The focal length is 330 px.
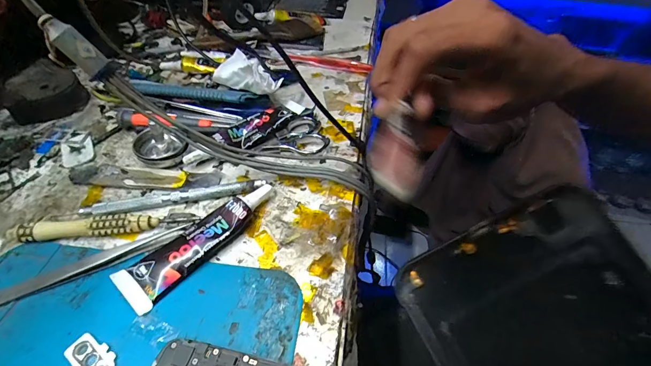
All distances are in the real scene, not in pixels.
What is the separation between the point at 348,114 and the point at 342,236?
0.146 m

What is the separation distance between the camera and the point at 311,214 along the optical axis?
0.234 metres

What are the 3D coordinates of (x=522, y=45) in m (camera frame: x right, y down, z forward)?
(0.106, -0.074, 0.176)

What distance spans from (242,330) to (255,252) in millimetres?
50

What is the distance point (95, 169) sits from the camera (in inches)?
10.40

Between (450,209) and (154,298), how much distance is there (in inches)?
46.89

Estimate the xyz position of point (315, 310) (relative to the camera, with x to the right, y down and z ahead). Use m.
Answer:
(-0.006, 0.073, 0.186)

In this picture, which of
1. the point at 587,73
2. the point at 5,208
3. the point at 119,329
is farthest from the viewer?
the point at 5,208

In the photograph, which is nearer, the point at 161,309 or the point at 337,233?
the point at 161,309

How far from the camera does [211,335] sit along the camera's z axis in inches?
6.97

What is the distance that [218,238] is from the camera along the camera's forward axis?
20.9 cm

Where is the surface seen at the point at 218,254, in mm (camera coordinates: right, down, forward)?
(-70, 47, 213)

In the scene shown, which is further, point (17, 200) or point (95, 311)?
point (17, 200)

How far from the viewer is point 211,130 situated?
0.294 meters

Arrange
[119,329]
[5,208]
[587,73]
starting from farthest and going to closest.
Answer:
[5,208], [587,73], [119,329]

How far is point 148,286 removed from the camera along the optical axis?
19.1cm

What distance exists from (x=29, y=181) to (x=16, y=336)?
13.6 centimetres

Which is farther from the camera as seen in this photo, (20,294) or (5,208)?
(5,208)

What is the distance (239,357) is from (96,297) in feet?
0.324

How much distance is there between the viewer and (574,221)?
0.377 ft

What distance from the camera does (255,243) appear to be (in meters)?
0.219

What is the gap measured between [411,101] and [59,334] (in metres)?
0.233

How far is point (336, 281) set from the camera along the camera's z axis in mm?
198
